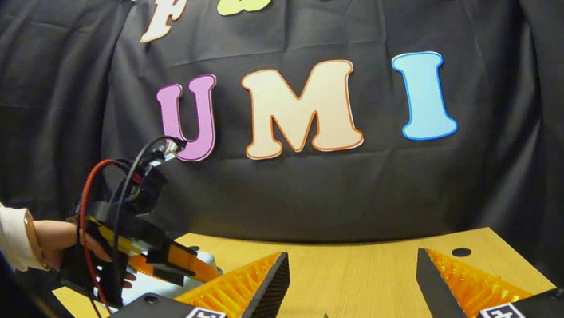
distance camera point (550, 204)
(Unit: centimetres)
Estimated at 53.2 cm.
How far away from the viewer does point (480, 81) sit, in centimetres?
It's roughly 62.5 cm from the lens.
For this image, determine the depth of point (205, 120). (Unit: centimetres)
The depth is 87.9 cm.
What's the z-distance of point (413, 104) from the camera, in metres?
Somewhere near 0.697 m.
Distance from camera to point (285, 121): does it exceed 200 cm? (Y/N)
N.
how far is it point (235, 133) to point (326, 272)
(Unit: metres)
Close to 0.568 m.
